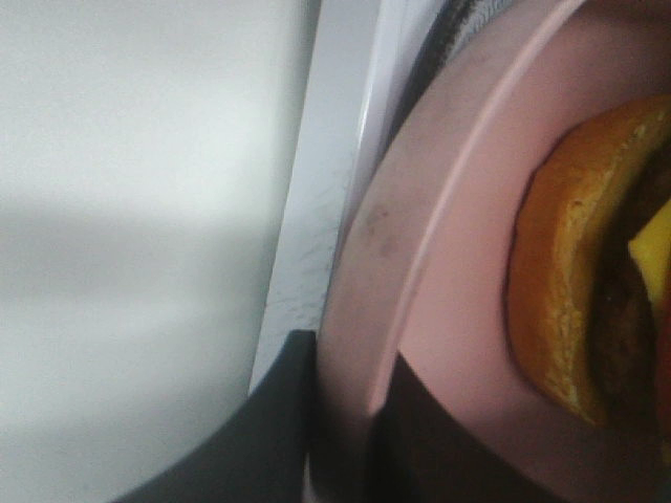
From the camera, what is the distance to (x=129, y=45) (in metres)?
0.138

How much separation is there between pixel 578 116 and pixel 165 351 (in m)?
0.136

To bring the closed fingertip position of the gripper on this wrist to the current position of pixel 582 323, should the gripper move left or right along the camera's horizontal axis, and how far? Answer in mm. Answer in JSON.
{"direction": "right", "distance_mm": 62}

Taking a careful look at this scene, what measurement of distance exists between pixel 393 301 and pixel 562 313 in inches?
2.88

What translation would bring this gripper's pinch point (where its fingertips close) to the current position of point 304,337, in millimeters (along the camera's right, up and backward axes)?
(-7, 9, 9)

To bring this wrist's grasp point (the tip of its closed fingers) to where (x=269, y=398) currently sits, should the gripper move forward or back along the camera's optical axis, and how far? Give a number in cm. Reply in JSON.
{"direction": "back", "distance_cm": 3.5}

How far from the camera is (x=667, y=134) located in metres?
0.135

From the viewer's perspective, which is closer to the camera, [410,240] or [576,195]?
[410,240]

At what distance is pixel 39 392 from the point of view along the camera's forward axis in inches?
5.45

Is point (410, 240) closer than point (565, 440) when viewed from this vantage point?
Yes

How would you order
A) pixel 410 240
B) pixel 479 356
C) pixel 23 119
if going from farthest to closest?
pixel 479 356, pixel 23 119, pixel 410 240

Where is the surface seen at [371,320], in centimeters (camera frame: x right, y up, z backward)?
(0.6, -1.4, -8.4)

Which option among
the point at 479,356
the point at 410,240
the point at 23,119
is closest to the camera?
the point at 410,240

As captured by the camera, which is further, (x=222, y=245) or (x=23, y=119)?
(x=222, y=245)

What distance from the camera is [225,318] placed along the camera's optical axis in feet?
0.547

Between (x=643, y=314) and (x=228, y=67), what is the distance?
12.8cm

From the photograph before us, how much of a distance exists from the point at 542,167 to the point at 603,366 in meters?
0.054

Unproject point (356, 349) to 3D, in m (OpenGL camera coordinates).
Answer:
(0.003, -0.019, -0.086)

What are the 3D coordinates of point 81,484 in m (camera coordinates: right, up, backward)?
(-0.072, -0.071, -0.149)

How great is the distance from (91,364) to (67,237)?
36 millimetres

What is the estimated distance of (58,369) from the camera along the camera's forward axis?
0.460 feet

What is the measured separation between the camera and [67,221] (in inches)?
5.36

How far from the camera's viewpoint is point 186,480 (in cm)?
6.1

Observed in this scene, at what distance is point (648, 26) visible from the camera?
138 mm

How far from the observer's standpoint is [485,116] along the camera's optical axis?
0.081 m

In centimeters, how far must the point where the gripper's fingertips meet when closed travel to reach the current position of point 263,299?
5.9

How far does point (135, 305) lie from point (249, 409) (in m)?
0.080
